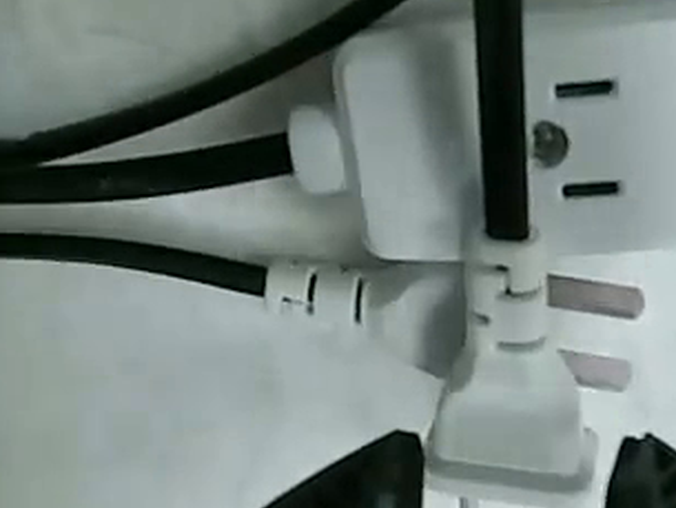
In camera coordinates, the spot at 375,316 has a depth of 5.5 inches.
Measured from the camera, the spot at 612,156 is 4.5 inches away.
The estimated depth of the spot at 23,480 from the camera is 6.6 inches.
